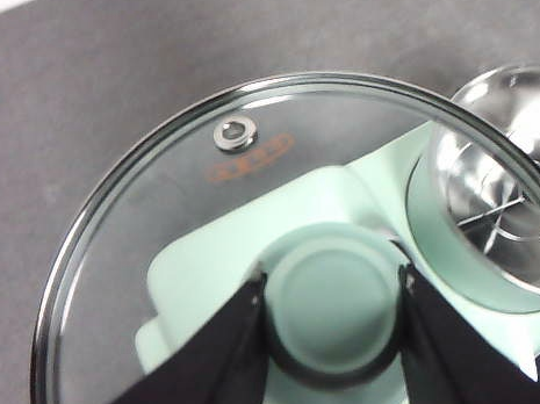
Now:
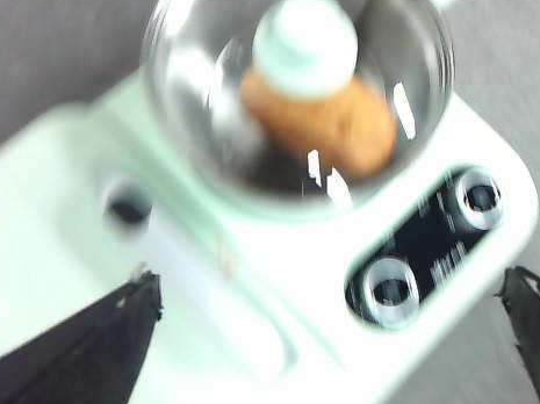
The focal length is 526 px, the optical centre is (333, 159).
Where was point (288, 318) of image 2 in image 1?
hidden
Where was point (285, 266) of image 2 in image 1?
hidden
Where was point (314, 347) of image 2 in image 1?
out of view
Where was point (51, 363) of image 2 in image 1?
on the gripper
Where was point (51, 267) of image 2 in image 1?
hidden
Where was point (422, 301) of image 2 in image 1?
out of view
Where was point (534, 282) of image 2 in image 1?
on the gripper
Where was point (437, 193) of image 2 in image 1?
out of view
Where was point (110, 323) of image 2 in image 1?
on the gripper
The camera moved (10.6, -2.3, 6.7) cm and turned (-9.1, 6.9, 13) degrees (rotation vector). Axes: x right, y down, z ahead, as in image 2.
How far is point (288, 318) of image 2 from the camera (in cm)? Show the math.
Match in image 1: hidden, so can't triangulate
Depth by eye ≈ 30.7 cm
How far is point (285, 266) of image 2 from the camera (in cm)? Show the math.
Match in image 1: hidden, so can't triangulate
Depth by eye ≈ 32.8 cm
